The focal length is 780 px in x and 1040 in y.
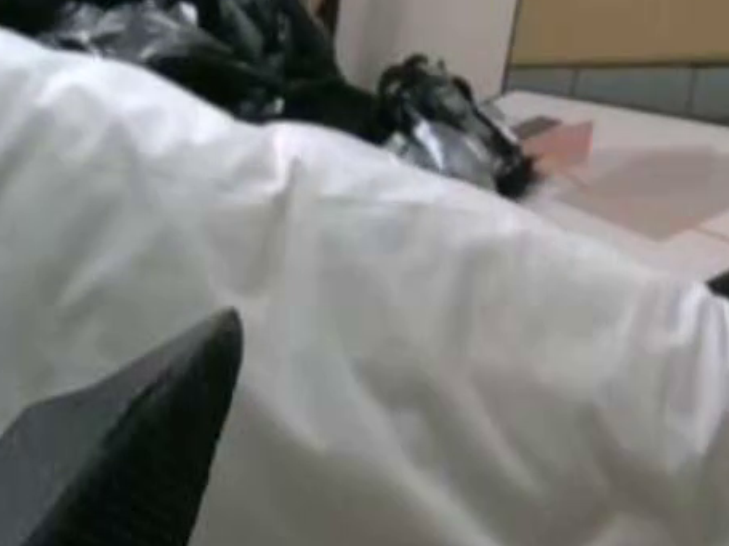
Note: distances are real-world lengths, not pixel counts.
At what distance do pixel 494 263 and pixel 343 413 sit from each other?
11.8 centimetres

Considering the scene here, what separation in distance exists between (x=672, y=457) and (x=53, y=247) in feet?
1.060

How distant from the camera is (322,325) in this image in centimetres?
42.2

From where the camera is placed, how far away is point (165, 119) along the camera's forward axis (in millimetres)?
426

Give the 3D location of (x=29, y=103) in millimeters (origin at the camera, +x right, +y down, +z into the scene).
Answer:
(-150, -58, 396)

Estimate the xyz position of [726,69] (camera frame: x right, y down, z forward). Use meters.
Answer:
(0.750, -0.322, 1.537)

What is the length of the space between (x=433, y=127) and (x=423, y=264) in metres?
0.633

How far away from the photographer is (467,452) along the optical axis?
0.434 metres

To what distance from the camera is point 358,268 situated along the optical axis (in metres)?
0.437

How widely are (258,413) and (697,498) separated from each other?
0.249m

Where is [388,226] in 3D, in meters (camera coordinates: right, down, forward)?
(0.015, -0.020, 0.451)

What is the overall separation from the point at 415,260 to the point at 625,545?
168 mm

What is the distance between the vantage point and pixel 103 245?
39.2cm

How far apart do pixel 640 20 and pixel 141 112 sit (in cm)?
162.2

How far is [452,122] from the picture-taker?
43.61 inches

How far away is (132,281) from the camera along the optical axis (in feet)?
1.291

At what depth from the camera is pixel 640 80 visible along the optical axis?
1.771 m

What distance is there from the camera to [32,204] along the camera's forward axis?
0.387m
